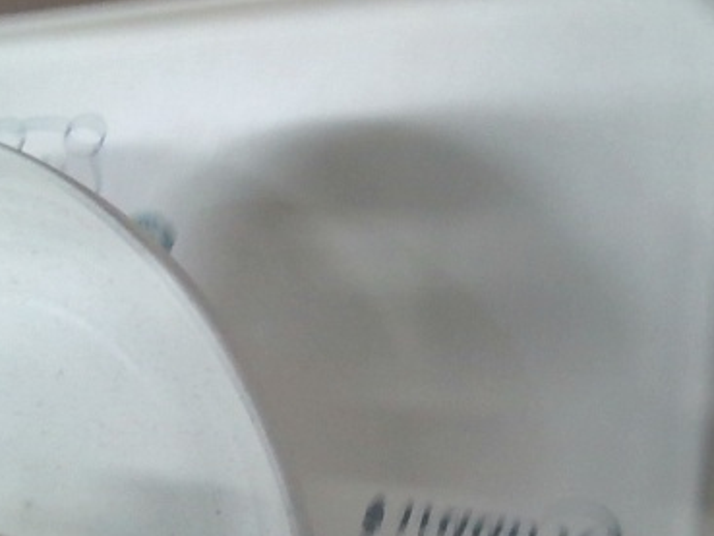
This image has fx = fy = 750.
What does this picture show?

It is a blurry close-up of part of a round, whitish dish-like object over a pale surface with dark printed markings and a soft shadow.

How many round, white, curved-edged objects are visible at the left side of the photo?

There is one.

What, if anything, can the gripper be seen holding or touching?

No gripper fingers are visible, so nothing can be seen being held or touched.

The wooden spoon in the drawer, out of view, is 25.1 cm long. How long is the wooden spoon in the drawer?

The wooden spoon is 25.1 cm long.

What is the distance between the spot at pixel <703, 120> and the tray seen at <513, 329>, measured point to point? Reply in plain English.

It's about 7.5 cm.

